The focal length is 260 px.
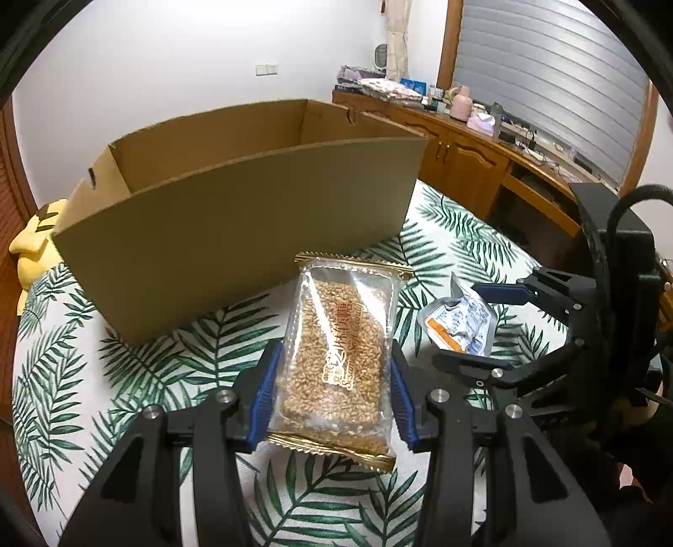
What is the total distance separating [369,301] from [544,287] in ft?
0.53

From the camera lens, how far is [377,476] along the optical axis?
12.8 cm

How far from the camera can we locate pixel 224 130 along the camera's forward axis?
0.965ft

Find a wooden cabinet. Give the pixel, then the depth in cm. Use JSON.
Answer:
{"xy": [463, 160], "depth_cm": 118.8}

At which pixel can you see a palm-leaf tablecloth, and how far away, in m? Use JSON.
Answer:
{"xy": [126, 379], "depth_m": 0.146}

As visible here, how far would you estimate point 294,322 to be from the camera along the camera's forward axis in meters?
0.12

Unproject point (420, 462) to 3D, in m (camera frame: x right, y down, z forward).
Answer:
(0.057, 0.122, 0.134)

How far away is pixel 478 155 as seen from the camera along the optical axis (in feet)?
3.60

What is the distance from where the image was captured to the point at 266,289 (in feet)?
0.74

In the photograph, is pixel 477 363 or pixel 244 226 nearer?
pixel 477 363

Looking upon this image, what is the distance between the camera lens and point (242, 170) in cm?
13.4

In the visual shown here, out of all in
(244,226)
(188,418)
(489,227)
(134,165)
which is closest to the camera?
(188,418)

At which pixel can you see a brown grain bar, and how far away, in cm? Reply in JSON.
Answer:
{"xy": [341, 349], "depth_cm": 11.0}

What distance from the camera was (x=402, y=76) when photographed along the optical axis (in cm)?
150.5

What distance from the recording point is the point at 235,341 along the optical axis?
0.19 metres

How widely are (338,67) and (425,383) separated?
2.41 m

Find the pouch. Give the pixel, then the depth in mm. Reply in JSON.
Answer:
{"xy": [459, 324], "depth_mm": 175}

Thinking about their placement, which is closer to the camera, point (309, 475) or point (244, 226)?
point (309, 475)

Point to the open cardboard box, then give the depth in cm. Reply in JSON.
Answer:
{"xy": [236, 219], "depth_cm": 15.5}

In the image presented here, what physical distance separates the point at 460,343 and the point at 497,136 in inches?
62.29

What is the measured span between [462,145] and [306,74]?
1.36m

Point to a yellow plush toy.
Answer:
(34,248)

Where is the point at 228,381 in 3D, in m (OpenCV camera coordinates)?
(-0.076, 0.073, 0.164)
